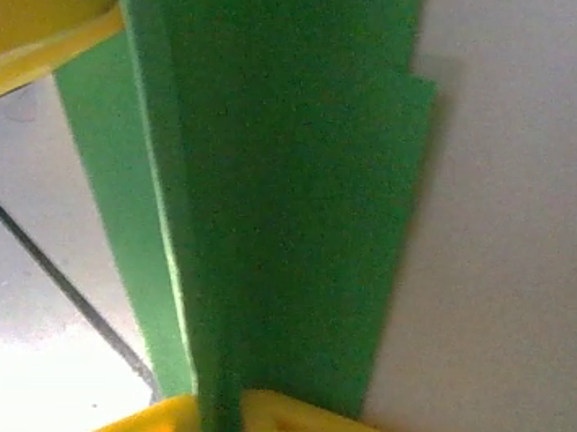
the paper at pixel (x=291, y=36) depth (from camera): 0.081 m
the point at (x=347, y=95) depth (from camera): 0.079 m
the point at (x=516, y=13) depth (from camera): 0.067 m
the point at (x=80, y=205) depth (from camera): 0.128 m
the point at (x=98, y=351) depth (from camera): 0.131 m
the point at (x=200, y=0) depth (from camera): 0.082 m
